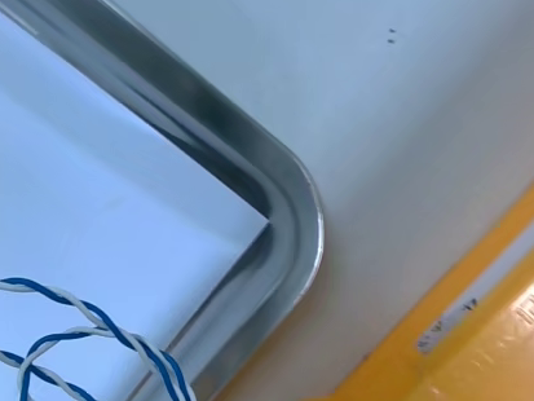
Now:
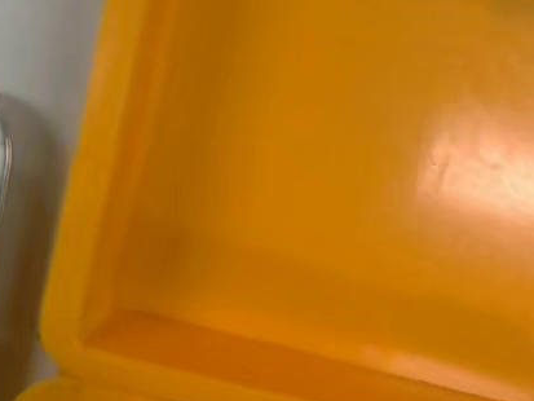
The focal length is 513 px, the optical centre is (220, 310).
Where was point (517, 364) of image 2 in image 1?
out of view
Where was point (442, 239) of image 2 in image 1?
out of view
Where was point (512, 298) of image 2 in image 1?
out of view
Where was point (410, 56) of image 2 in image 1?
out of view
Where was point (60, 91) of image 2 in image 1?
[364, 210]
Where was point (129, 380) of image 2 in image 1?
out of view
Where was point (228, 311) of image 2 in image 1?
out of view
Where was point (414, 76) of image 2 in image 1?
out of view
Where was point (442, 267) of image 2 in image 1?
out of view
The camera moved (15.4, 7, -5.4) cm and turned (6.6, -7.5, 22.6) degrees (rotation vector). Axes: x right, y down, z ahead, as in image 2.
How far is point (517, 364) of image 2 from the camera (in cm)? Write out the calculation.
Same point in image 1: out of view, so can't triangulate
Depth ≈ 29.7 cm
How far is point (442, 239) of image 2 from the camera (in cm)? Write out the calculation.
Same point in image 1: out of view, so can't triangulate
Depth ≈ 28.0 cm
